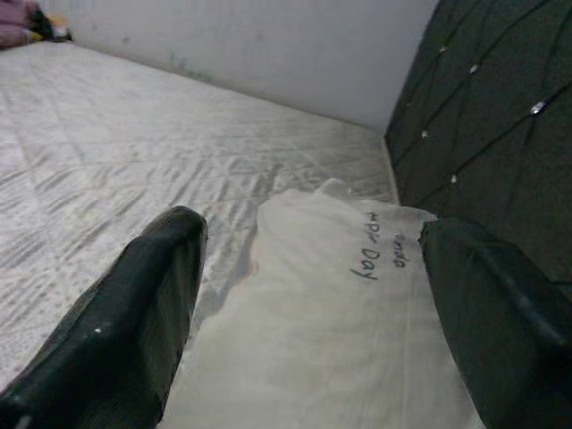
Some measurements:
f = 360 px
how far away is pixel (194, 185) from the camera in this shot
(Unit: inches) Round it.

32 in.

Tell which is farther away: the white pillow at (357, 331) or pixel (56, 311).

Pixel (56, 311).

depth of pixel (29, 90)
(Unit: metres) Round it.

1.02 m.

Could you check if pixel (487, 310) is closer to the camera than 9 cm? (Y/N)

Y.

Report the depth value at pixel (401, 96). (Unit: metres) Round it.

1.27 m.

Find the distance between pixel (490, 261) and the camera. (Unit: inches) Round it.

3 in.

